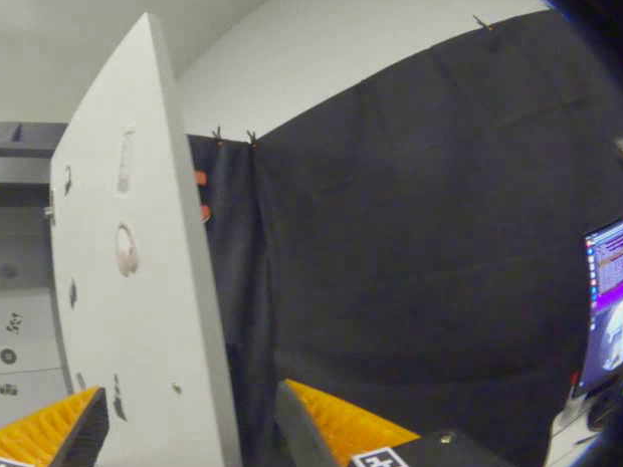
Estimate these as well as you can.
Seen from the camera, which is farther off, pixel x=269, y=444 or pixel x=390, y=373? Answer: Pixel x=269, y=444.
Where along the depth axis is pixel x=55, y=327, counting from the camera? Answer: 21.9 inches.
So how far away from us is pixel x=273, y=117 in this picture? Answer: 58.9 inches.
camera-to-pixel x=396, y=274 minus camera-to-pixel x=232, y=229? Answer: -10.9 inches.
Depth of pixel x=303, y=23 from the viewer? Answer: 54.4 inches.
